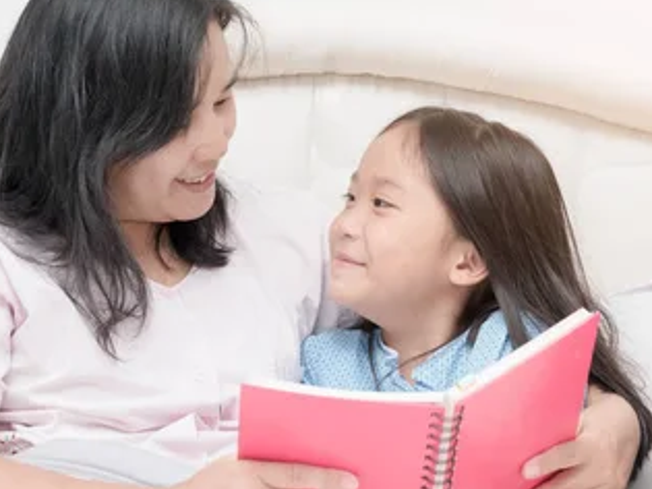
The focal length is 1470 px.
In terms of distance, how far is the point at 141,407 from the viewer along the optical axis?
1.25 meters

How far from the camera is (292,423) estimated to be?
3.33 ft

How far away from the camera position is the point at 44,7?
49.2 inches

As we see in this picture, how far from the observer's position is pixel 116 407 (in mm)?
1242

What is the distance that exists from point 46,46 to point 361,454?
1.50 feet

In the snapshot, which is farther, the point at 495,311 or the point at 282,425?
the point at 495,311

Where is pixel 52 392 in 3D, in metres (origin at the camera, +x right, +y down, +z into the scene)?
(-0.23, 0.12, 1.24)

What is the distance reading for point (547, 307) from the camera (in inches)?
51.3

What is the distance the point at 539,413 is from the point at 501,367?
0.34ft

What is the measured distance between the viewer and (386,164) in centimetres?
133

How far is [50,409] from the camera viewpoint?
1.24 metres

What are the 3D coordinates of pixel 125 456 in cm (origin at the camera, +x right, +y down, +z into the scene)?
(-16, 17, 119)

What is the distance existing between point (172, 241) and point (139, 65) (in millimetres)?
202

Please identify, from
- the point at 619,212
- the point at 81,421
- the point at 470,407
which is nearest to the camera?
the point at 470,407

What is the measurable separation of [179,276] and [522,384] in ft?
1.34

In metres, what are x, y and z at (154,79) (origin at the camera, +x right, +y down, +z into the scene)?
(-0.14, -0.14, 1.22)

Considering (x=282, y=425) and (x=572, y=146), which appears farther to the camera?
(x=572, y=146)

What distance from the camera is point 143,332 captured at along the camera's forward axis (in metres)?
1.27

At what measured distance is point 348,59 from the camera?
1.64 m

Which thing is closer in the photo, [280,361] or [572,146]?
[280,361]

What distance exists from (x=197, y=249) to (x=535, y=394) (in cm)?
40

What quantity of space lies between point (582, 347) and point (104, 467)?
0.40 m

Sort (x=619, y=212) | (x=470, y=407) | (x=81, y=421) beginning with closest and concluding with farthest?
(x=470, y=407)
(x=81, y=421)
(x=619, y=212)
